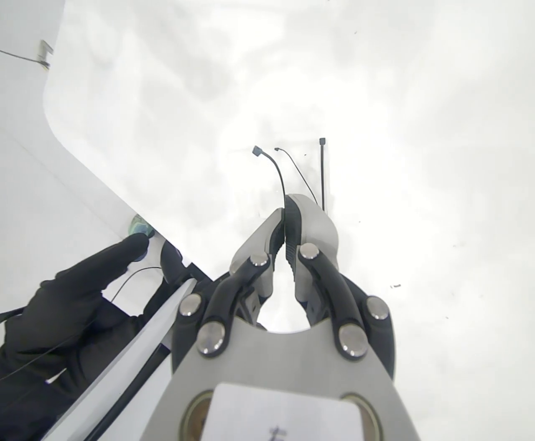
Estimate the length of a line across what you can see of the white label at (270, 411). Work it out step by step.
Real span ~ 3.5 cm
Edge pixels: (208, 411), (359, 411)
Apparent span = 359 - 208 = 151 px
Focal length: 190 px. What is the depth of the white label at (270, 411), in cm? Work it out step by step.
Depth = focal length * real span / apparent span = 190 * 3.5 / 151 = 4.4 cm
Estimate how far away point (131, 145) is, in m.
0.238
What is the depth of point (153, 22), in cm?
18.6
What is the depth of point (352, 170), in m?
0.196
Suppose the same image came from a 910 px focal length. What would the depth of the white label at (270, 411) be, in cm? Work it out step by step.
Depth = focal length * real span / apparent span = 910 * 3.5 / 151 = 21.1 cm
